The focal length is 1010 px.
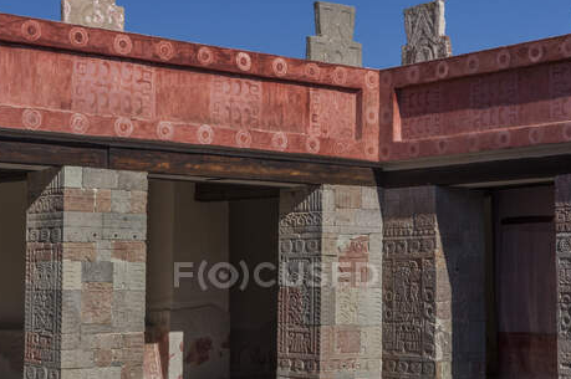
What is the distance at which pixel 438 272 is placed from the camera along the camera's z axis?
25.0 feet

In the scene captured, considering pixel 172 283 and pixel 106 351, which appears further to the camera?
pixel 172 283

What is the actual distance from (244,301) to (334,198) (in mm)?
3638

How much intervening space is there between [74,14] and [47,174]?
1091 millimetres

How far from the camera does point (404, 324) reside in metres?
7.78

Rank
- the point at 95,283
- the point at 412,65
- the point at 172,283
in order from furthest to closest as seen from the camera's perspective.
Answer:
the point at 172,283
the point at 412,65
the point at 95,283

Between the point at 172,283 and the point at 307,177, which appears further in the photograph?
the point at 172,283

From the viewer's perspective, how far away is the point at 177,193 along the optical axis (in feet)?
33.2

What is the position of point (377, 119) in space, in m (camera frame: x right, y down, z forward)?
(0.73, -0.56, 8.05)

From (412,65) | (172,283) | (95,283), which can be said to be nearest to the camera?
(95,283)

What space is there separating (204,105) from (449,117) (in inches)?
74.1

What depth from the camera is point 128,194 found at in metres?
6.81

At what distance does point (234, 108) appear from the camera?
740 cm

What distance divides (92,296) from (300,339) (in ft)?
6.07

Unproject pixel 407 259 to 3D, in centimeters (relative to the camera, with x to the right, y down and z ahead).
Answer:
(95, 54, 781)

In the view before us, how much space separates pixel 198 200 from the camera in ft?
33.6

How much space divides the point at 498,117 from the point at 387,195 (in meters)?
1.14

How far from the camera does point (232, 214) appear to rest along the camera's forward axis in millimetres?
11219

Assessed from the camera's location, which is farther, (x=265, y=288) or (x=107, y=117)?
(x=265, y=288)

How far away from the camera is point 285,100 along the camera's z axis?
7.65 meters

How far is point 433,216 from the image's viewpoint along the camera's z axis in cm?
767

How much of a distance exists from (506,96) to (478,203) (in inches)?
39.8

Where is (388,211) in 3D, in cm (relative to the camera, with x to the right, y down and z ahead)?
(82, 18, 800)
